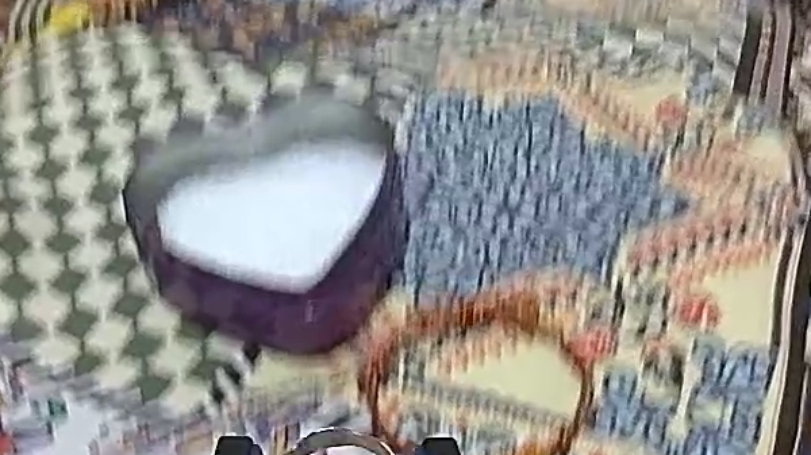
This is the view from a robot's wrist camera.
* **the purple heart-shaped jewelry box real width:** 92 millimeters.
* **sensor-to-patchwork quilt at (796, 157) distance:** 293 millimeters.
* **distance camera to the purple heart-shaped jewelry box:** 262 millimeters.
